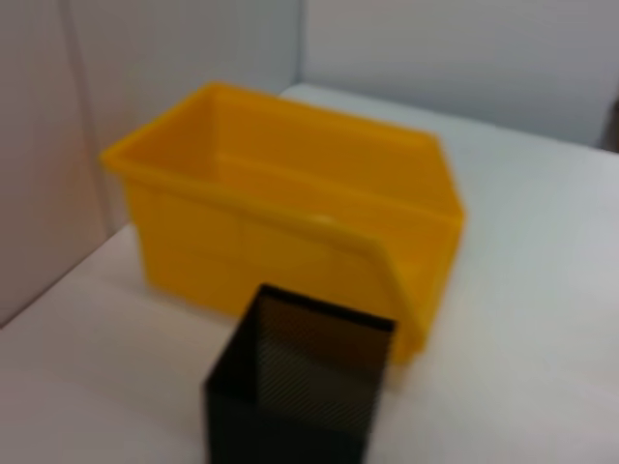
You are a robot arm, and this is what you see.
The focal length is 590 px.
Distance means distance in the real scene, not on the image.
est. distance the point at x=38, y=149 to the point at x=54, y=361 ... 140 mm
dist the point at x=59, y=138 to the point at x=202, y=25 ... 196 mm
the point at x=38, y=149 z distance from camera ... 392 mm
d(the point at x=132, y=304, the point at x=204, y=123) ... 149 mm
